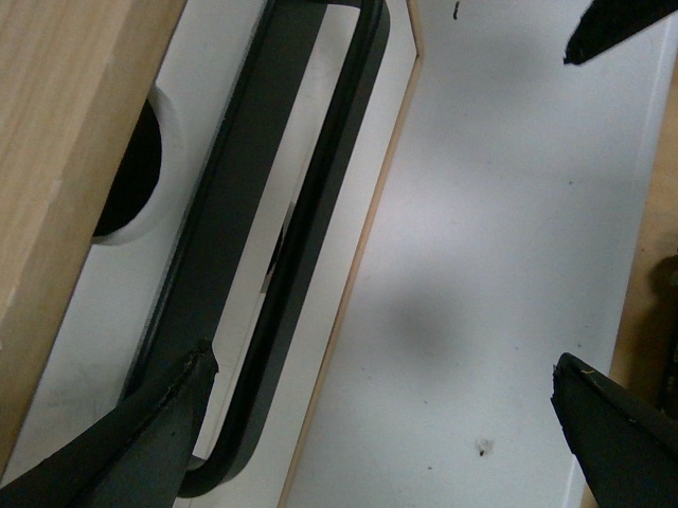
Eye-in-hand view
**What's the fingertip-to-target distance if the target is the handle at column 306, row 211 (m)?**
roughly 0.046 metres

